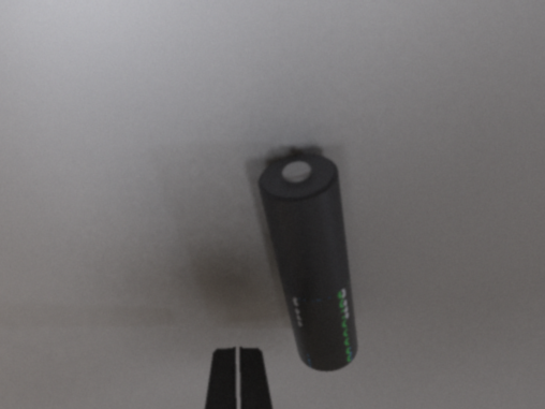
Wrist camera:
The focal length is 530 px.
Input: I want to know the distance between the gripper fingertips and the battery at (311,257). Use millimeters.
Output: roughly 35 mm
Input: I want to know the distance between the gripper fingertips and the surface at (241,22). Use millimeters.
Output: roughly 70 mm
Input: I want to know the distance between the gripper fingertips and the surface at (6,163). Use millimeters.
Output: roughly 63 mm
